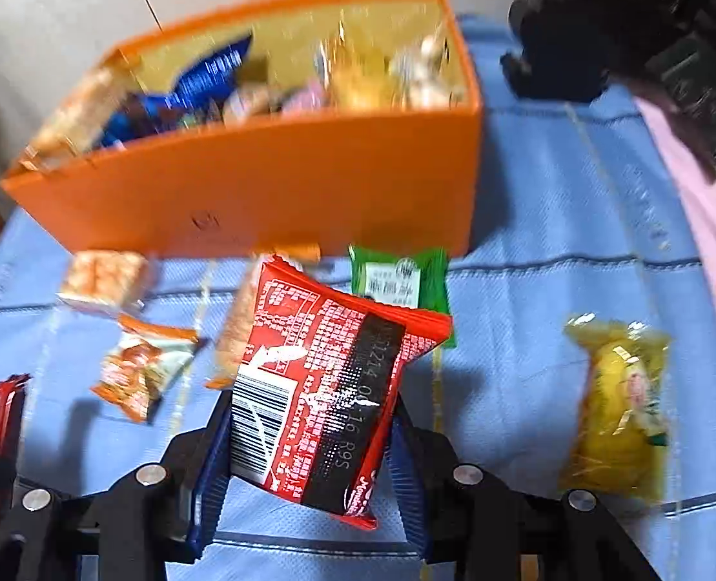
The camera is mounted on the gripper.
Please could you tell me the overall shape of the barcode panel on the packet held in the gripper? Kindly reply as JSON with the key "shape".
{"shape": "rectangular"}
Between the red snack packet seen at [323, 382] and the orange box seen at [271, 195], how far is it?
14.0 cm
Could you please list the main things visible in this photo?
Wrapped snacks, a box, a cloth, gripper jaws
What's the distance from my viewpoint to the orange box seen at [271, 195]?
21.6 cm
From the spot at pixel [555, 292], how far is the spot at pixel [206, 263]?
24.6 cm
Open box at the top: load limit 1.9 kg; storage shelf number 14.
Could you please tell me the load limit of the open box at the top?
1.9 kg
Compare the spot at pixel [524, 49] with the red snack packet seen at [323, 382]: which one is closer to the camera?
the red snack packet seen at [323, 382]
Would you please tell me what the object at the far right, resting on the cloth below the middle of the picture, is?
A yellow wrapped snack
